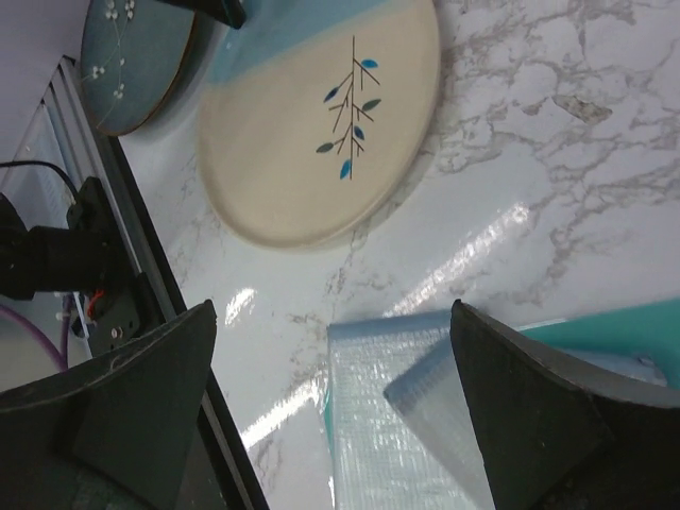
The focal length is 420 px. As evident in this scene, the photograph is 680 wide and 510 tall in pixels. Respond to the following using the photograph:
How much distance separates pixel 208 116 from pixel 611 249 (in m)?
0.311

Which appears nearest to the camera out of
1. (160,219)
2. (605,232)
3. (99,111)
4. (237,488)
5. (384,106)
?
(605,232)

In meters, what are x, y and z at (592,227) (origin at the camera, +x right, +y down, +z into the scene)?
(0.115, -0.013, 0.187)

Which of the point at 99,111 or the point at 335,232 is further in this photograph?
the point at 99,111

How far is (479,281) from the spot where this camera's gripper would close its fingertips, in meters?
0.099

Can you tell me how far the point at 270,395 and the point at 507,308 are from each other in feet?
0.567

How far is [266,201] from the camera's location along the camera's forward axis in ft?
1.007

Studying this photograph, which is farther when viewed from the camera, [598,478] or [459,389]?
[459,389]

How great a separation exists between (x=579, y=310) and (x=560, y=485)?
13.0 centimetres

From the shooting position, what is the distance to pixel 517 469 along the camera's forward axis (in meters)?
0.095

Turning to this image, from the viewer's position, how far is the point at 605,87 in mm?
188

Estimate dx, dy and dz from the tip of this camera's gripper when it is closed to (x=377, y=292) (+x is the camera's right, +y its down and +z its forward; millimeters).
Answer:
(26, 1, 99)

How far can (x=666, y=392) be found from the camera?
0.236 ft

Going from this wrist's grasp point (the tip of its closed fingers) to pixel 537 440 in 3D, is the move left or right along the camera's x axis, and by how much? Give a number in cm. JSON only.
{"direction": "right", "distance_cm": 4.4}

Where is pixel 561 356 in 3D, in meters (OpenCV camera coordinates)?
(0.051, 0.023, 0.094)

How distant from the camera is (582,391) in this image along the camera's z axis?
72 millimetres

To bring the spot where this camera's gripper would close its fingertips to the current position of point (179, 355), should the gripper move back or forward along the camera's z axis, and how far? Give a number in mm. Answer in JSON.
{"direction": "back", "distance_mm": 35}

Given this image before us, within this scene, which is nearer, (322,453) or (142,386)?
(142,386)

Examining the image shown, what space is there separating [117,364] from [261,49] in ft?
0.968

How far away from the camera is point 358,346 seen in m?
0.239

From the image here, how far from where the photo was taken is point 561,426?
0.076m

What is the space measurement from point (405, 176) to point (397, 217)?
0.078 feet

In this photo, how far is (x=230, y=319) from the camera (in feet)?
1.055

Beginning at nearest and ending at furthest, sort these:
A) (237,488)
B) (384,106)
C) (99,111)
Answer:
1. (384,106)
2. (237,488)
3. (99,111)

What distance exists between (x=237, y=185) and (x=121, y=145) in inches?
7.84

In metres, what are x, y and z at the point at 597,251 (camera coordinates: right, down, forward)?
(0.116, -0.002, 0.185)

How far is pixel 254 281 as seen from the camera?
309 millimetres
